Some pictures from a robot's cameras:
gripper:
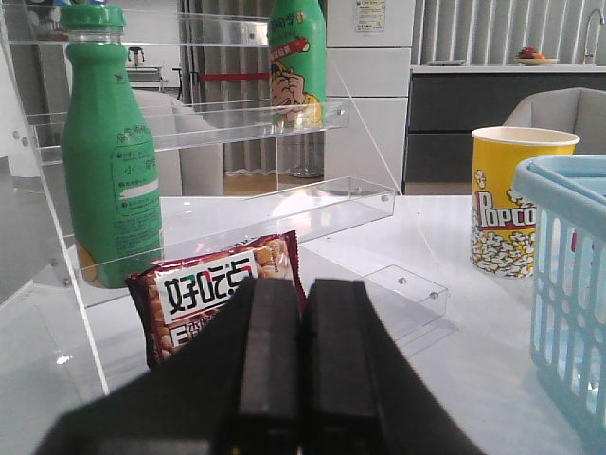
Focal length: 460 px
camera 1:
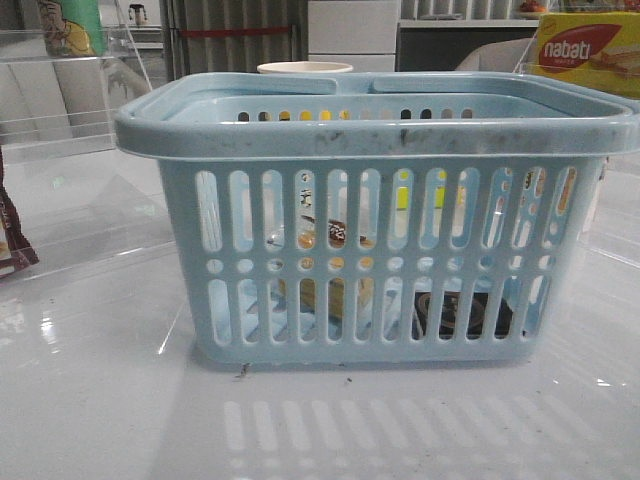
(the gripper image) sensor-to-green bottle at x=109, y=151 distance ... 332 mm
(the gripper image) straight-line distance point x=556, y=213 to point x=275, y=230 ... 230 mm
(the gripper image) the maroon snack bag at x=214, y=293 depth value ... 350 mm
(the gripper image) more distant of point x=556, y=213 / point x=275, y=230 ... Point x=275, y=230
